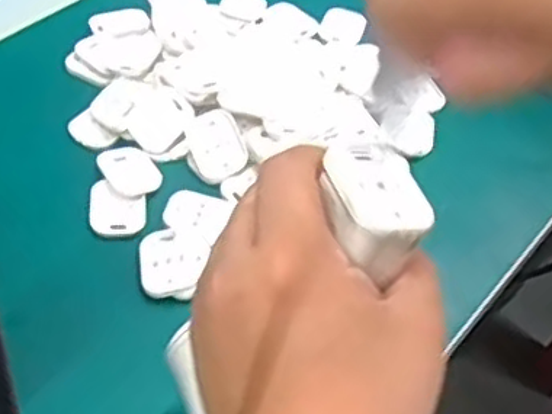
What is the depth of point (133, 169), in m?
0.48
